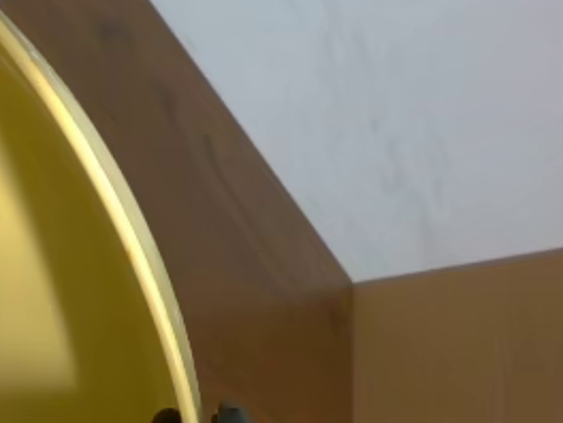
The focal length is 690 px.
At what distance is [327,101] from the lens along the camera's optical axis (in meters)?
0.760

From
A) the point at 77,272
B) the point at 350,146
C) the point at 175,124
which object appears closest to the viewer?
the point at 77,272

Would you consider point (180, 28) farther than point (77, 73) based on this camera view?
Yes

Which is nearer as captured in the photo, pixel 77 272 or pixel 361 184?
pixel 77 272

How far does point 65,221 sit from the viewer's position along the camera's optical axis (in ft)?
0.320

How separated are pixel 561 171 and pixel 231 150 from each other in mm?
393

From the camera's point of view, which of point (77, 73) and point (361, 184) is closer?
point (77, 73)

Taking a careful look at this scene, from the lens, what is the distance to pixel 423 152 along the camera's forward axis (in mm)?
825

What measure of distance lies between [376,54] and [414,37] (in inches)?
1.56

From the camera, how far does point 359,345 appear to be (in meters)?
0.967

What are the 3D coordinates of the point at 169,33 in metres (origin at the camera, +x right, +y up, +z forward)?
(-0.110, 0.174, 0.666)

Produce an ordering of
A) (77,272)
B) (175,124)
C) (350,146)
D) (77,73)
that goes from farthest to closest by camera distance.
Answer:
(350,146) → (175,124) → (77,73) → (77,272)

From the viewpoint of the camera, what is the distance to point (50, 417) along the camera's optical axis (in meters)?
0.108

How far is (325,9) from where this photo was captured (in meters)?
0.667

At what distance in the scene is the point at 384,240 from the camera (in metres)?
0.951

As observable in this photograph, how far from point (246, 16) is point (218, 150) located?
134 mm

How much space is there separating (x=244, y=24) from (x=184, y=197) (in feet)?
0.613

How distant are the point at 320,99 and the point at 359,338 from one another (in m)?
0.371

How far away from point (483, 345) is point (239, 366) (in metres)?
0.400

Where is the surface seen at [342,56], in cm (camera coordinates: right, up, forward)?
(5.9, 15.6, 71.3)

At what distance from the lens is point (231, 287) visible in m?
0.665

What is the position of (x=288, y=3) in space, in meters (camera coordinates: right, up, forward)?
(0.005, 0.197, 0.661)

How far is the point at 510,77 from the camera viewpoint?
2.439 feet
